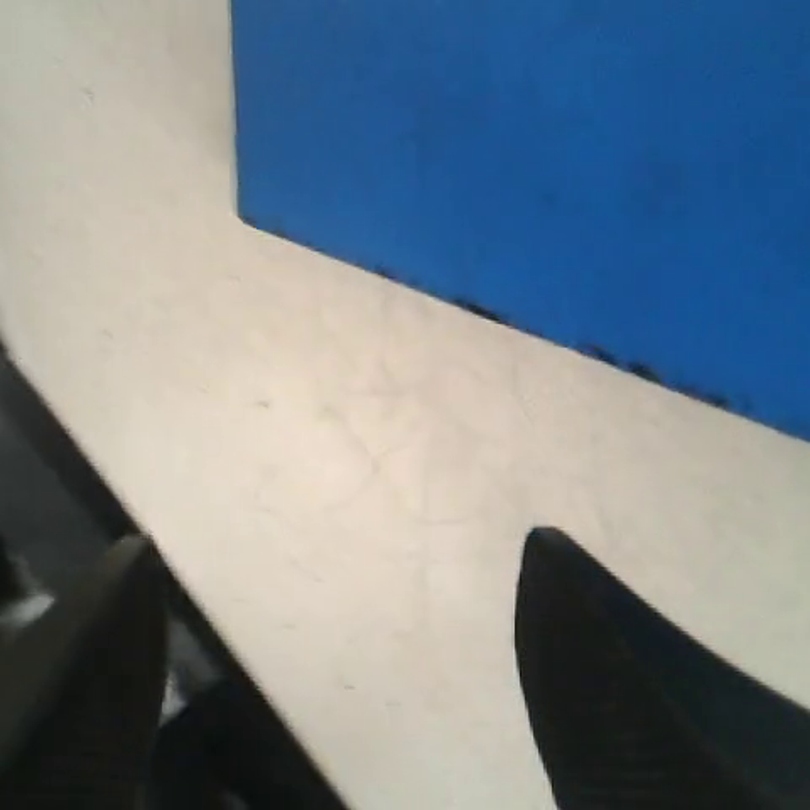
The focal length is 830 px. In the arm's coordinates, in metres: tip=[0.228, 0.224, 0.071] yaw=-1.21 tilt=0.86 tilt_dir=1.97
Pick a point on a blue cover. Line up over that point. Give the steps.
Blue cover: at (628, 178)
Where the gripper would land: (642, 442)
Error right in the picture ~ -0.008 m
Error up in the picture ~ 0.052 m
Picture right, in the arm's axes = (cos(yaw), sin(yaw)) = (cos(-1.21), sin(-1.21)) = (0.353, -0.936)
Picture up, in the arm's axes = (-sin(yaw), cos(yaw)) = (0.936, 0.353)
Move = error right * picture right + error up * picture up = -0.008 * (0.353, -0.936) + 0.052 * (0.936, 0.353) = (0.046, 0.026) m
New position = tip + move = (0.228, 0.224) + (0.046, 0.026) = (0.274, 0.250) m
Length of the move = sqrt(0.046**2 + 0.026**2) = 0.053 m
Lined up to begin with (within 0.02 m)? 0.053 >= 0.02, so no
